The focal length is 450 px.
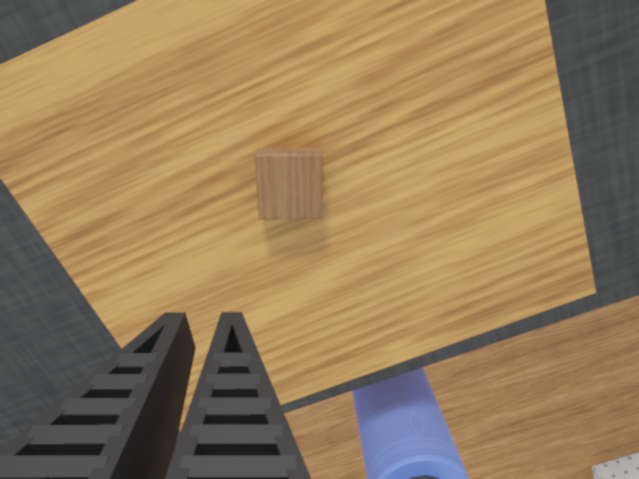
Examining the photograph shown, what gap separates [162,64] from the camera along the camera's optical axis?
27.1 centimetres

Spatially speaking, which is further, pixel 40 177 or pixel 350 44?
pixel 40 177

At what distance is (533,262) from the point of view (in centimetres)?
33.7

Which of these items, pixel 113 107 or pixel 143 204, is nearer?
pixel 113 107

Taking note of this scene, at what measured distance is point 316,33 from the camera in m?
0.269

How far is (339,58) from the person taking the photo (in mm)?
275

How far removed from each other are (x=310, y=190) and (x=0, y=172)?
20.2cm

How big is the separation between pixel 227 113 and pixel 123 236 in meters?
0.114

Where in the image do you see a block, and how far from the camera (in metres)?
(289,183), 0.281 metres

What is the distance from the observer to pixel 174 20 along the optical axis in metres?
0.262

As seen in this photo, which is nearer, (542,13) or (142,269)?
(542,13)

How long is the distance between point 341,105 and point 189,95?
0.096 metres

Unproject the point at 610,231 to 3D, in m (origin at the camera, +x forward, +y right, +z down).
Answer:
(0.331, 0.216, -0.006)

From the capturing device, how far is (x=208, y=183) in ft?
0.986

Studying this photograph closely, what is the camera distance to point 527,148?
0.303 metres

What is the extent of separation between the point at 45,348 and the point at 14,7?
0.780 feet

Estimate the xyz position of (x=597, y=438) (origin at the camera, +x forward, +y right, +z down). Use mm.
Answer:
(1375, 858, 614)

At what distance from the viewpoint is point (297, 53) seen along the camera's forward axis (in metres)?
0.273
